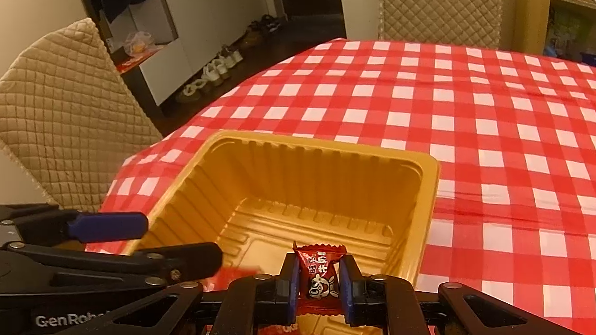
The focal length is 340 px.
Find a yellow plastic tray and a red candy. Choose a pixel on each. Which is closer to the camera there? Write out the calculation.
Yellow plastic tray: pixel (253, 193), depth ≈ 33.5 cm
Red candy: pixel (318, 274), depth ≈ 12.7 cm
Depths: 12.7 < 33.5
Answer: red candy
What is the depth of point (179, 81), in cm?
210.5
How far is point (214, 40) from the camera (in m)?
2.34
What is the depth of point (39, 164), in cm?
58.8
